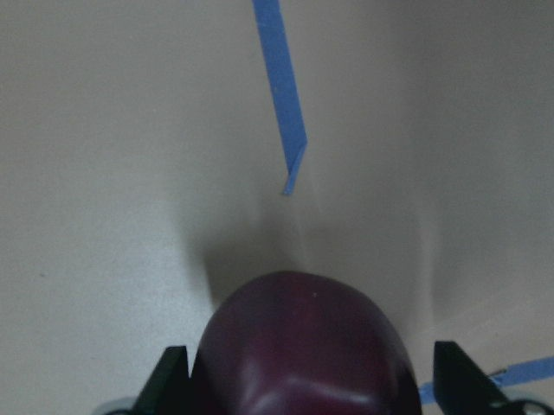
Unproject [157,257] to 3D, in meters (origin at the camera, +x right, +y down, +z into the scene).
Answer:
(-0.051, 0.021, 0.169)

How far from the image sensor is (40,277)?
171mm

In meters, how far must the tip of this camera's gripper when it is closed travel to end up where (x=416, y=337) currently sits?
0.049

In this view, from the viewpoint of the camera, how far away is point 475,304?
0.170m

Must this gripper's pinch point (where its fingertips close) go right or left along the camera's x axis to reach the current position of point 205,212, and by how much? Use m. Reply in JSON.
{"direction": "left", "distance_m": 0.042}

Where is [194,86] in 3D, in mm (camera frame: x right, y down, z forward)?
(-33, -48, 158)

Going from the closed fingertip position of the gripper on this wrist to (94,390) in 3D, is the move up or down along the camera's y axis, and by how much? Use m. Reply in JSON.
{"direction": "down", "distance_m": 0.024}

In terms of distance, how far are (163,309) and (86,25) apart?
118 millimetres

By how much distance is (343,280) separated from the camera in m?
0.169

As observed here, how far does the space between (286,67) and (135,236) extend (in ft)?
0.302

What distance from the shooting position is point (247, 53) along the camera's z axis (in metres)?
0.155

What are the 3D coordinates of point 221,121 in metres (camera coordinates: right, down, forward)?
(-0.023, -0.034, 0.159)

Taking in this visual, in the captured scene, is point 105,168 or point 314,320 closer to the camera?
point 314,320

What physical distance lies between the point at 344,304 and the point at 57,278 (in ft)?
0.397

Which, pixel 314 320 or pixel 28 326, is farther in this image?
pixel 28 326

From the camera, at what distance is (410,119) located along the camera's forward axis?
158 millimetres

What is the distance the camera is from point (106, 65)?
6.17 inches

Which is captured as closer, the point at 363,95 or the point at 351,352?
the point at 351,352

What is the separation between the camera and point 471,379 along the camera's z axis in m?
0.117

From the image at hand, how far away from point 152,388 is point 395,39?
147 mm

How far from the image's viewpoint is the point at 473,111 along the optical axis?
0.516ft

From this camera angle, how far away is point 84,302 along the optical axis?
0.566 ft

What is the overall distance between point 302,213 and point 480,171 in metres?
0.073

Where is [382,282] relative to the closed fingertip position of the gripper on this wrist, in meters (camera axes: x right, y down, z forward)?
(0.032, -0.026, 0.009)

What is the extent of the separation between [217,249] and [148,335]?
0.162 feet
